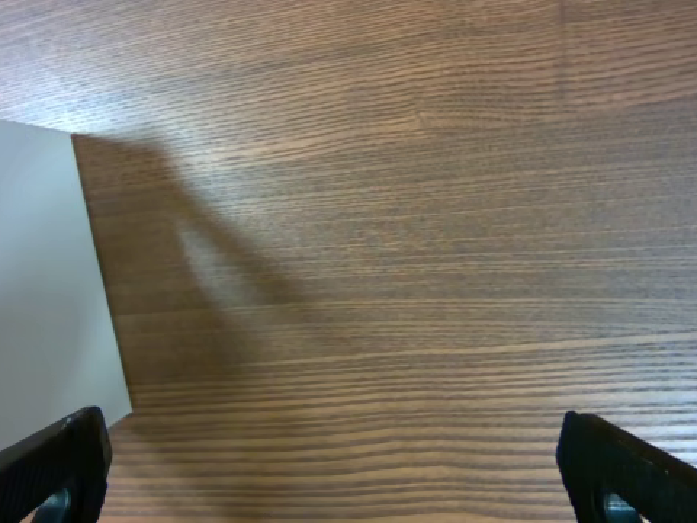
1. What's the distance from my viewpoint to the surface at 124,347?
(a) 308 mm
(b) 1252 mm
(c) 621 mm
(a)
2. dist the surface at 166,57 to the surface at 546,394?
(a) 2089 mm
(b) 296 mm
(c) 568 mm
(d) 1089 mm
(b)
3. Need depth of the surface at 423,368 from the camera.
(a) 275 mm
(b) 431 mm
(a)
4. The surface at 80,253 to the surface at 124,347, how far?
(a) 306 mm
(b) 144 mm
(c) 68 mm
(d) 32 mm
(c)
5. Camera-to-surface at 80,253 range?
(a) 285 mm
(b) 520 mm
(a)
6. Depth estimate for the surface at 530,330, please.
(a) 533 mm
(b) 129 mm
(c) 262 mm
(c)
